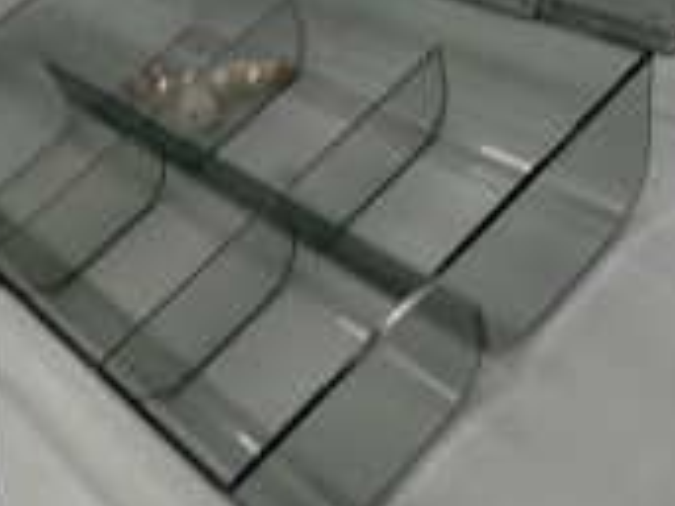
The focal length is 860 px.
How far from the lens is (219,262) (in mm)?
236

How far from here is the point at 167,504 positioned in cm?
19.3

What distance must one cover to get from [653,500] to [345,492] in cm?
6.0

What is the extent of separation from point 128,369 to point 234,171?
0.058 meters

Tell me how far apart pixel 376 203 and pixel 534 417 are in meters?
0.077

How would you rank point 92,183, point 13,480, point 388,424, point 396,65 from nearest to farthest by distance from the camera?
point 388,424 < point 13,480 < point 396,65 < point 92,183

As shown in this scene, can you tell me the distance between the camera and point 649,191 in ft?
0.698

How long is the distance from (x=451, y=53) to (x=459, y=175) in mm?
32

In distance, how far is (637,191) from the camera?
0.205 metres

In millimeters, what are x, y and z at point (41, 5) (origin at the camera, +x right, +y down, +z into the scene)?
(-93, -77, 271)

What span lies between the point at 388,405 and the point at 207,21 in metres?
0.192

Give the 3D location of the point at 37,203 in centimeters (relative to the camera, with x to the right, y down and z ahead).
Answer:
(-9.8, -1.6, 27.6)

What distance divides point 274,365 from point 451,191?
6.6cm

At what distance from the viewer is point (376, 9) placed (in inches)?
9.29

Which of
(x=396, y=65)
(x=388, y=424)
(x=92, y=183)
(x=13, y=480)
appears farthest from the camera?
(x=92, y=183)

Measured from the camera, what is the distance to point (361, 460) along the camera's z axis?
0.174 m

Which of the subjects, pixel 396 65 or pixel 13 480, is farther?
pixel 396 65

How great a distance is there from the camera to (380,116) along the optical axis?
8.85 inches

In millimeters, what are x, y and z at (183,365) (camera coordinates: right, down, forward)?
(-39, 29, 216)

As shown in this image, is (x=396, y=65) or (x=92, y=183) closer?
(x=396, y=65)

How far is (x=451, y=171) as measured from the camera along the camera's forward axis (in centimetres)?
23.3

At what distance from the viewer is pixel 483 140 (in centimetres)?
23.4
